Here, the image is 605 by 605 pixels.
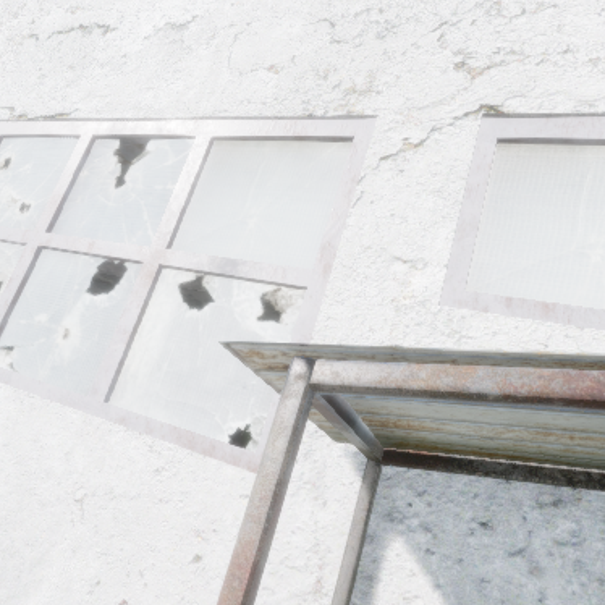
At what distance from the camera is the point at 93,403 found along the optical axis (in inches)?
133

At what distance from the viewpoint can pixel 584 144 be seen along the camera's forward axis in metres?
3.30

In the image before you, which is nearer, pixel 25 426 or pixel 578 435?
pixel 578 435

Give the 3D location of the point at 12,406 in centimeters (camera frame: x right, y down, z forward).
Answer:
(-212, 76, 350)

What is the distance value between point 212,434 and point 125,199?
667cm

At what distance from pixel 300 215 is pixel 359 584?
711 centimetres

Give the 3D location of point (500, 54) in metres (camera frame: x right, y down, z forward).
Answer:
(1.26, -1.62, 3.61)

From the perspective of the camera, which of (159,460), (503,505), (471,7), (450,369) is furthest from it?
(471,7)

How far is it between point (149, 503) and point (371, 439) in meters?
1.49

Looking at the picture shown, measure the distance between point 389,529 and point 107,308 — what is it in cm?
1987

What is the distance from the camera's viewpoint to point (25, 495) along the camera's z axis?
3.18 m

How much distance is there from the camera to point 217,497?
2883 mm

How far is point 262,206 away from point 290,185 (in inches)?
39.8

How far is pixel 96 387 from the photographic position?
11.2ft

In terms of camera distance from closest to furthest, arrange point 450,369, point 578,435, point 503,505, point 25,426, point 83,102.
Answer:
1. point 450,369
2. point 578,435
3. point 503,505
4. point 25,426
5. point 83,102

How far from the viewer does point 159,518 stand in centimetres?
291

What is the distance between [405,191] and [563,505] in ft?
6.20

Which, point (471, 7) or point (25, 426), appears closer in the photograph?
point (25, 426)

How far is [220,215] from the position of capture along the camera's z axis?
32.4 feet

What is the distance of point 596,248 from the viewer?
777 cm

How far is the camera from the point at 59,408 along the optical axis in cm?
339

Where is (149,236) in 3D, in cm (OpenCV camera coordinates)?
(-366, -156, 1189)

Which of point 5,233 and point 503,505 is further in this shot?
point 5,233
